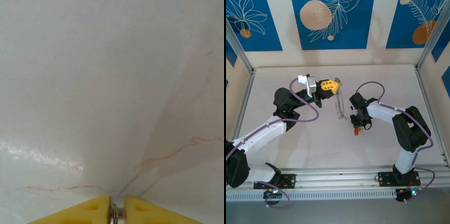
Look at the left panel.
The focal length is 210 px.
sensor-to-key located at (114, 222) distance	106 millimeters
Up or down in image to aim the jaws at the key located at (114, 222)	Down
